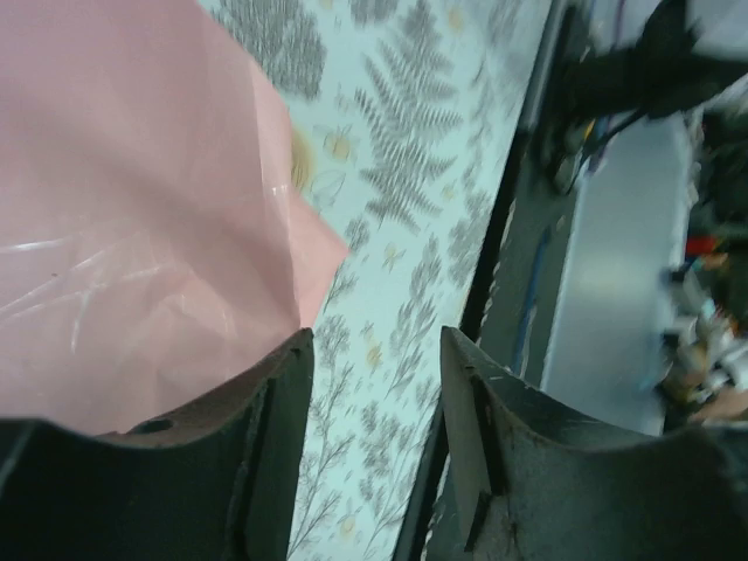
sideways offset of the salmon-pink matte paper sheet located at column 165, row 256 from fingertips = 85 millimetres to the left
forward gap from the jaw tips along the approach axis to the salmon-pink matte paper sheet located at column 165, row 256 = 46 millimetres
